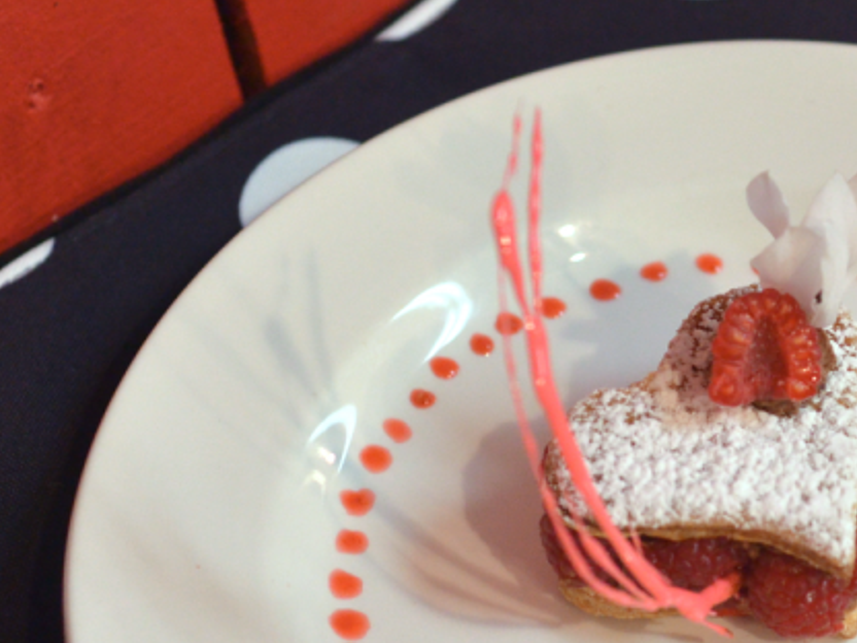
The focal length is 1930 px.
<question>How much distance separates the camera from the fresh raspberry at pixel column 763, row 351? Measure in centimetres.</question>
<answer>About 36.3 centimetres from the camera.</answer>
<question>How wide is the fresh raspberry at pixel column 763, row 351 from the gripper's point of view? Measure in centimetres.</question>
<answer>Close to 2.1 centimetres.</answer>
